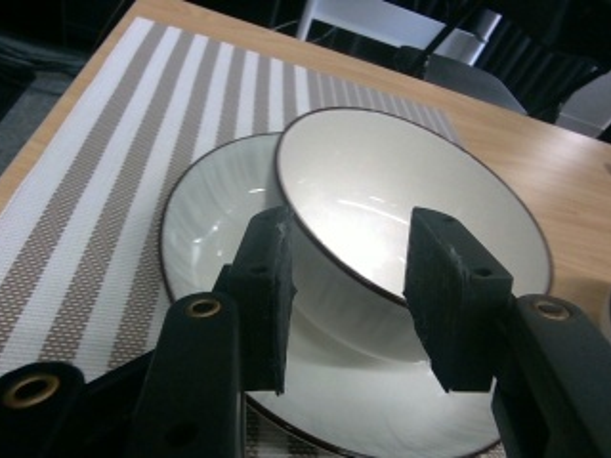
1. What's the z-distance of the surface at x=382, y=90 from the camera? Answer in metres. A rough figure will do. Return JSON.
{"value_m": 0.41}
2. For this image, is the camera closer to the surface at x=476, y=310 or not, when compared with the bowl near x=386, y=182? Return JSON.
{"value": true}
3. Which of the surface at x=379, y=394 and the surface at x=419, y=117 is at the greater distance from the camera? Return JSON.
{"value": "surface at x=419, y=117"}
